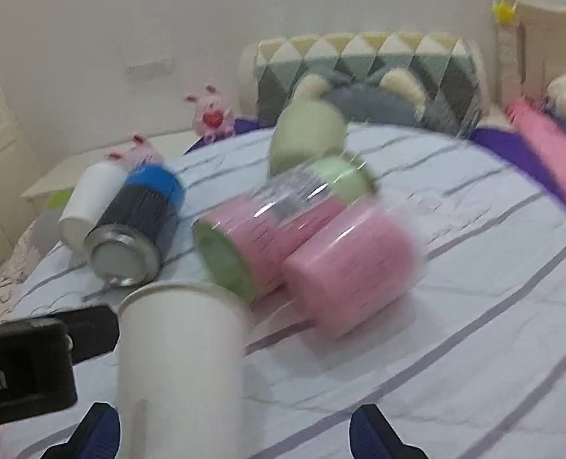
From the lens, pixel (54,261) is about 345 millimeters away.
From the viewpoint, pixel (66,265) is farther than pixel (264,431) by approximately 163 millimeters.
The direct distance between pixel (54,261) and pixel (401,160) works out to 391 millimeters.
Comparing how far pixel (13,153) and pixel (352,96) are from the camera, the nearer is pixel (352,96).
The camera sees pixel (38,145) at a depth of 1717 millimeters.
The camera's distance to pixel (401,160) comes out to 408 millimeters.
